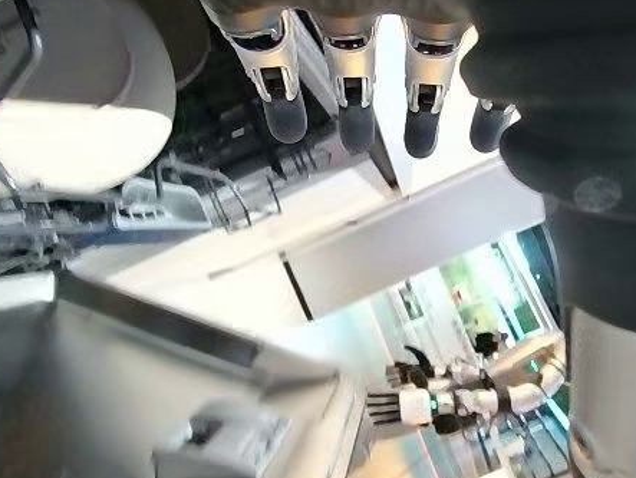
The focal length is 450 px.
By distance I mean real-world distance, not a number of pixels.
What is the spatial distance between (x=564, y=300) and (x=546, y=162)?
0.025 metres

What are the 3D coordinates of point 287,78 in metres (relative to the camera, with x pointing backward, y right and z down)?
(-0.146, -0.009, -0.051)

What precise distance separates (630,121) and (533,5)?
0.058ft

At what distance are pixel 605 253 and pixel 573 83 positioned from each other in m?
0.023

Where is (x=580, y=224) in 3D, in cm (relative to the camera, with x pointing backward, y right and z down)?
(-5.8, 3.6, -0.2)

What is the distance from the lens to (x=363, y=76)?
5.95 inches

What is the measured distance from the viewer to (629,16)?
0.043 meters

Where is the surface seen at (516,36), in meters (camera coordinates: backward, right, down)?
(-0.054, 0.025, -0.025)

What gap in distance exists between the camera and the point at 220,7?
0.299ft

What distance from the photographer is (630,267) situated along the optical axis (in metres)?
0.055

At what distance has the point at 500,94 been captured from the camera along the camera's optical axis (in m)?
0.060

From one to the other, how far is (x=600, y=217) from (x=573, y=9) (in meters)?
0.026

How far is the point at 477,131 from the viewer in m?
0.161

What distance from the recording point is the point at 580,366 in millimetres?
71

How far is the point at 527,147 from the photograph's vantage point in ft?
0.193

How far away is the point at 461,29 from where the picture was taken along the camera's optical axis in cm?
10.9
